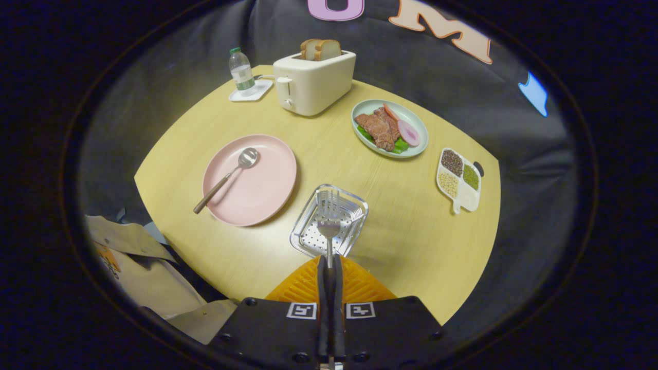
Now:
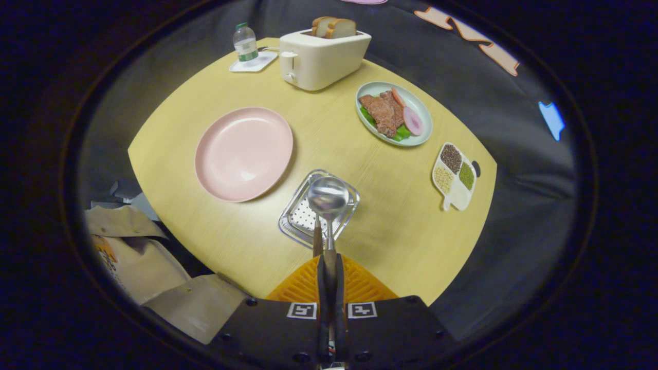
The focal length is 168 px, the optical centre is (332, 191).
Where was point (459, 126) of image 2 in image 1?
[454, 130]
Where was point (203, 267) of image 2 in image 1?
[217, 292]
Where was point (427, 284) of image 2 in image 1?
[451, 290]
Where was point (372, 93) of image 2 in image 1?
[366, 112]
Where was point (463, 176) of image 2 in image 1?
[468, 178]
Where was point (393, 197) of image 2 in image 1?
[402, 208]
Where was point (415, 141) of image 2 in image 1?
[414, 151]
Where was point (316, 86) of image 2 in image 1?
[314, 110]
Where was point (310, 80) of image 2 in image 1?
[307, 104]
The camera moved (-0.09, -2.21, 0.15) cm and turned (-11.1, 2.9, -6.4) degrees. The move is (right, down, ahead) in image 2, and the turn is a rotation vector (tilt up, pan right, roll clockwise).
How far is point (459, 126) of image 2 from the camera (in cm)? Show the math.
Match in image 1: (454, 130)
Lens distortion: too large to triangulate
Depth ≈ 39.4 cm
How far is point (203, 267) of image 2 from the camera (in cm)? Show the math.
Match in image 1: (217, 292)
Lens distortion: too large to triangulate
Depth ≈ 26.9 cm
